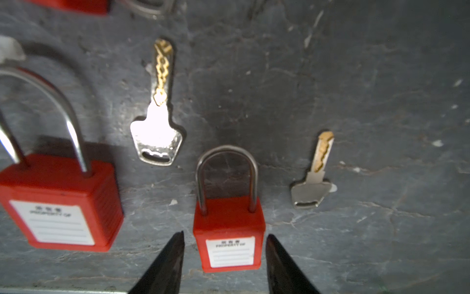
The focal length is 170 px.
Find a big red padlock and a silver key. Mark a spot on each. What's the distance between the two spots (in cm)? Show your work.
Big red padlock: pixel (229, 228), depth ≈ 8.5 cm
Silver key: pixel (309, 192), depth ≈ 10.1 cm
Difference across the image ≈ 5.1 cm
Depth difference = 10.1 − 8.5 = 1.6 cm
Distance = √(difference across the image² + depth difference²) = √(5.1² + 1.6²) = 5.3 cm
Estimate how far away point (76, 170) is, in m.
0.078
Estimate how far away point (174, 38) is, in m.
0.059
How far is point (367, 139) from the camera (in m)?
0.084
